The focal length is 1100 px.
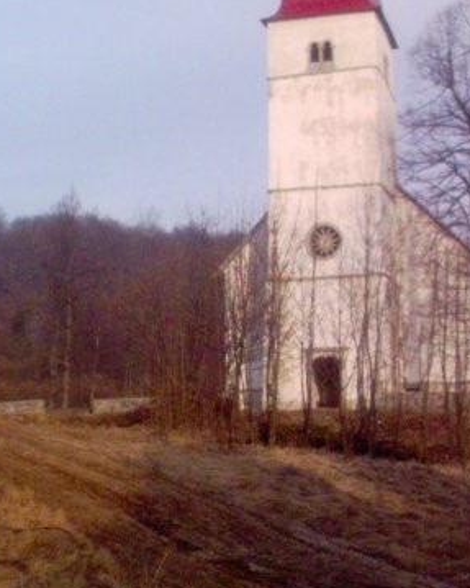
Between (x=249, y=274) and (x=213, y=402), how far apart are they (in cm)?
359

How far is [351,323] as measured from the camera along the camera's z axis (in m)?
25.4

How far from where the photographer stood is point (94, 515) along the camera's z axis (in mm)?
12624

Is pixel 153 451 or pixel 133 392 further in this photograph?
pixel 133 392

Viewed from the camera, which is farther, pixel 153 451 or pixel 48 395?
pixel 48 395

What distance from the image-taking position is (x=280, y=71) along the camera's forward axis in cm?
3864

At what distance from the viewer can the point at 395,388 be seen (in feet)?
82.8

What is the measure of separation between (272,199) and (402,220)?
4.70 m

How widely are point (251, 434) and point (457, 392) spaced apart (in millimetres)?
4535

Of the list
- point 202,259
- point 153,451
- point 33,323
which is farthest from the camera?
point 33,323

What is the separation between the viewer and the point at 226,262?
26.7 metres

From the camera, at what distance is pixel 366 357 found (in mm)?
24435

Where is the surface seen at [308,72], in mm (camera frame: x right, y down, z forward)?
(2552, -7637, 38406)

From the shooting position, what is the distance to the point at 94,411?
32453 millimetres

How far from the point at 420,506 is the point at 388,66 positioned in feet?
86.3

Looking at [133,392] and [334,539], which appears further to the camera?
[133,392]

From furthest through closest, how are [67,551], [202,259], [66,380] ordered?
[66,380] > [202,259] > [67,551]

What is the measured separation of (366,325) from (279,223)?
178 inches

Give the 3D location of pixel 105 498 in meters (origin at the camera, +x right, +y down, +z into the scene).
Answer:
(-1.65, 2.61, 13.89)

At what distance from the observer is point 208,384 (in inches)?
967

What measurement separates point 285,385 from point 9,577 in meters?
23.7

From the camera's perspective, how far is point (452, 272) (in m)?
27.0

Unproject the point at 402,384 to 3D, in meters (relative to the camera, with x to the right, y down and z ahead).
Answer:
(3.95, 2.13, 25.84)
